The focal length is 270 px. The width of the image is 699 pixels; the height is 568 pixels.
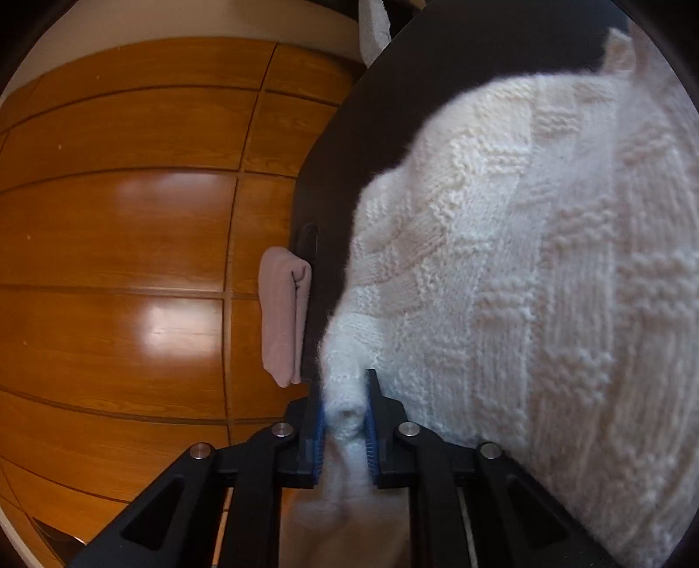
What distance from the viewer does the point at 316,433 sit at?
81mm

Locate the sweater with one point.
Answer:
(524, 284)

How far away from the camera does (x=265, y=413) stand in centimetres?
78.2

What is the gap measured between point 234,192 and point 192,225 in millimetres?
166

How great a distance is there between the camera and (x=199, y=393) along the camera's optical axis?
69.7cm

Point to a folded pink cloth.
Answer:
[283,318]

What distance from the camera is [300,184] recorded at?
0.63 meters

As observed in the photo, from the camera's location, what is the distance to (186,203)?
665mm

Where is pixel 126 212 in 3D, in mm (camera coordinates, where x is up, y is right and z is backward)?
(283, -663, -581)

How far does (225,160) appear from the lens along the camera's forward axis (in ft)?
2.31

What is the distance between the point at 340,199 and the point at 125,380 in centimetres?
79.6

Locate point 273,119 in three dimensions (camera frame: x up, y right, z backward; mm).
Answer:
(651, -248, -756)

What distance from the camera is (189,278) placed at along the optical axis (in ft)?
2.24

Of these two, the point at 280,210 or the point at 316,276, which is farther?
the point at 280,210

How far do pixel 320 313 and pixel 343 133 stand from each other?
1.021ft

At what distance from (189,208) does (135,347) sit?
1.457 ft

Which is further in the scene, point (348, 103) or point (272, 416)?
point (272, 416)

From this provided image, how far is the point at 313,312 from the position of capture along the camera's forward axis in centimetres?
48.4
